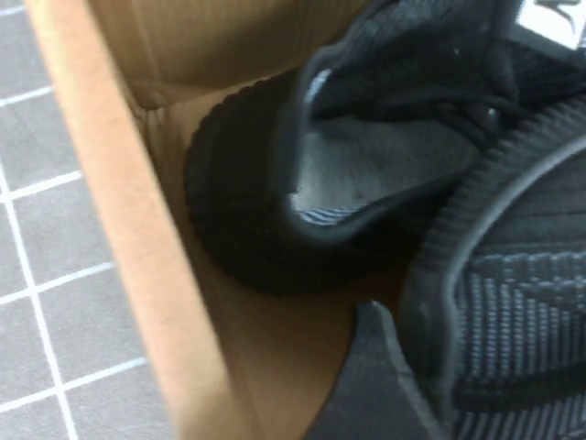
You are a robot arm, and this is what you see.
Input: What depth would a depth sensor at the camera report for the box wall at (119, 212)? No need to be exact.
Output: The z-distance from the camera to the box wall at (119, 212) is 103mm.
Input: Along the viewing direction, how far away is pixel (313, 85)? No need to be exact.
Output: The distance from the camera to pixel (313, 85) is 132mm.
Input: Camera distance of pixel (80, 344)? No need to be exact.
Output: The depth of pixel (80, 344) is 224mm.
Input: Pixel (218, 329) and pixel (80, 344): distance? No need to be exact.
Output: The distance of pixel (218, 329) from pixel (80, 344) is about 56mm.
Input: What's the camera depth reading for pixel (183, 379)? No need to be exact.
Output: From the look of it, pixel (183, 379) is 96mm from the camera.
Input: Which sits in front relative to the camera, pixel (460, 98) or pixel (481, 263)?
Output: Comparing pixel (460, 98) with pixel (481, 263), the nearer to the camera is pixel (481, 263).
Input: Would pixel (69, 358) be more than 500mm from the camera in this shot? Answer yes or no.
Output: No.
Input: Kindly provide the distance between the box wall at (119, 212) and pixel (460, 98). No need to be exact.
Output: distance from the box wall at (119, 212) to pixel (460, 98) is roughly 110mm
